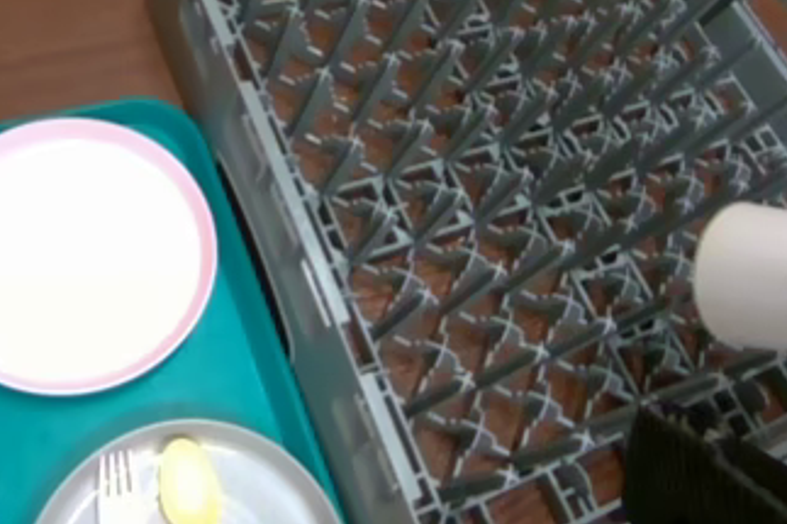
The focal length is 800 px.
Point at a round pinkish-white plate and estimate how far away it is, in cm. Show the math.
Position in the image: (67, 281)
Endpoints: (68, 120), (68, 393)
Span in the image = 393 - 120 = 273 px
Actual span ≈ 18.1 cm
Depth = focal length × actual span / span in the image = 800 × 18.1 / 273 = 53.0 cm
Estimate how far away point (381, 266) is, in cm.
55.7
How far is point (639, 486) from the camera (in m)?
0.093
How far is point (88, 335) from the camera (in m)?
0.493
